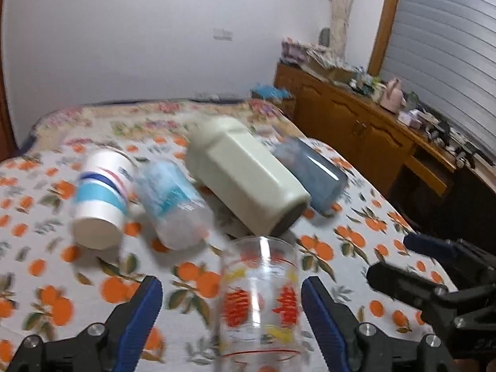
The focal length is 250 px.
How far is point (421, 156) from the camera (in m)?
1.06
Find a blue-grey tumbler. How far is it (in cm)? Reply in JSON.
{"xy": [311, 175], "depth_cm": 29.8}
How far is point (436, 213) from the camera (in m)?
1.03
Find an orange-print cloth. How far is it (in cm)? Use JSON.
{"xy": [36, 270], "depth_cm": 17.8}
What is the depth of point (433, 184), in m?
0.97
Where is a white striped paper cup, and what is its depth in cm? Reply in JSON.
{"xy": [102, 199], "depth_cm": 19.3}
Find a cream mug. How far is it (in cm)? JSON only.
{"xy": [247, 183], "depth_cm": 23.2}
